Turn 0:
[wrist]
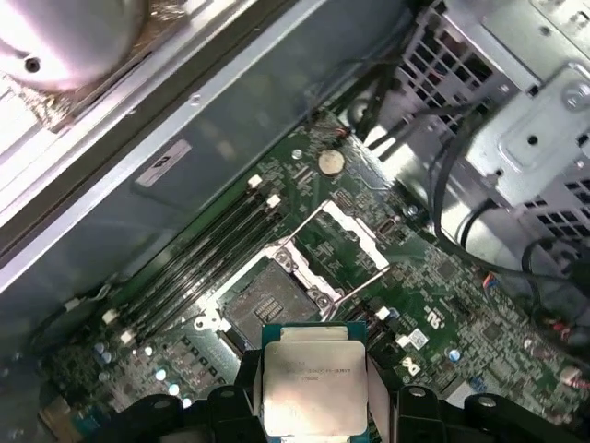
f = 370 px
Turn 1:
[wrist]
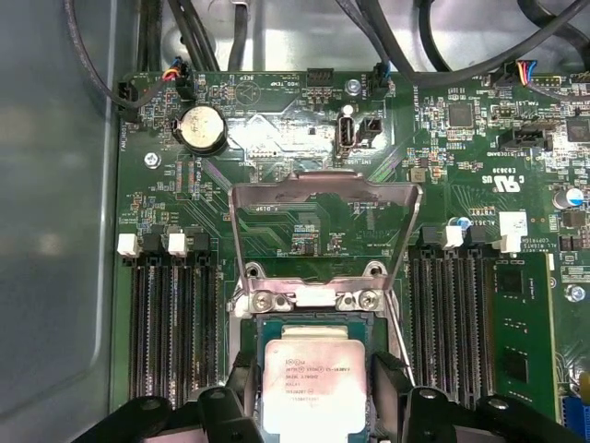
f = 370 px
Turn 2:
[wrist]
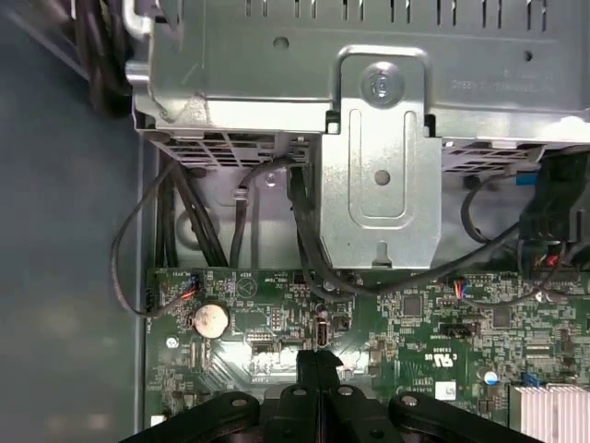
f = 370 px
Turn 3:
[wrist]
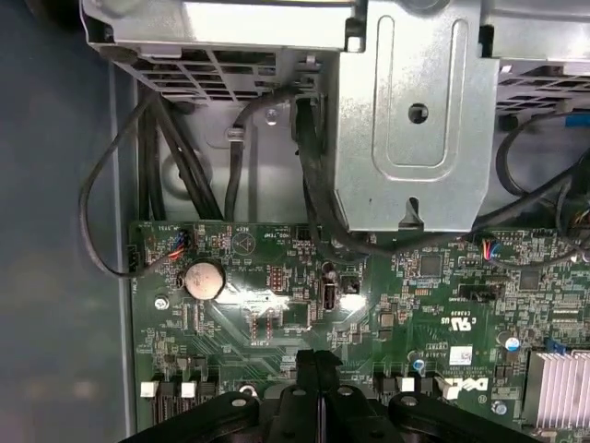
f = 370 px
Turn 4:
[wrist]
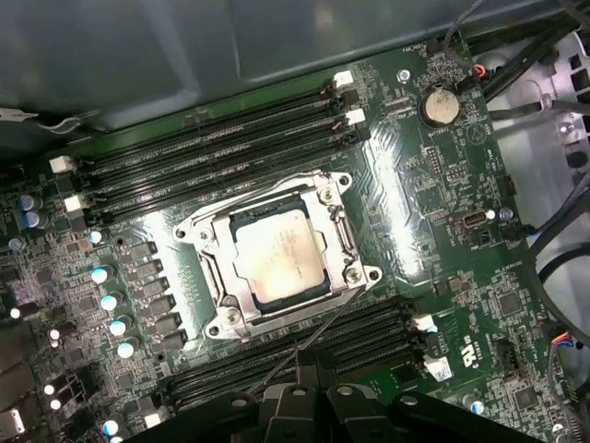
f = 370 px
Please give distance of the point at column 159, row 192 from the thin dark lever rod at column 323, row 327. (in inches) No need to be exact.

5

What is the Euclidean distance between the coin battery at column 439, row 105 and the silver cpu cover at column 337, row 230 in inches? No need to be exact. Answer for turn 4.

4

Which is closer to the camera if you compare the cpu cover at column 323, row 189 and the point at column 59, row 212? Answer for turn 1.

point at column 59, row 212

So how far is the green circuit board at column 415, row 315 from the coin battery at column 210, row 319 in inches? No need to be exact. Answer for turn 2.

5

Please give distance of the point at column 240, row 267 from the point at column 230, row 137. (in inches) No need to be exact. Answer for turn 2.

4

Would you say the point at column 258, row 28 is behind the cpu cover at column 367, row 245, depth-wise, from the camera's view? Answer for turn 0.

No.

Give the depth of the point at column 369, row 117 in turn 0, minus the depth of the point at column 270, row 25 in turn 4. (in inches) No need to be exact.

6

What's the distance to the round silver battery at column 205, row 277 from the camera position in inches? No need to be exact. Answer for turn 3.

7

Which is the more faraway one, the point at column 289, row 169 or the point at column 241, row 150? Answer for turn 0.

point at column 289, row 169

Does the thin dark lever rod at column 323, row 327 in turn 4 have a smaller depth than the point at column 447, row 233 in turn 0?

Yes.

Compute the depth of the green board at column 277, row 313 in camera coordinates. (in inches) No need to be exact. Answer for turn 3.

8

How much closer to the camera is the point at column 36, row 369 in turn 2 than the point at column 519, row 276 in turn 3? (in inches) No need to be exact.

3

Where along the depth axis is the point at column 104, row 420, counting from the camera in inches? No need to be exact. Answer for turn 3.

7

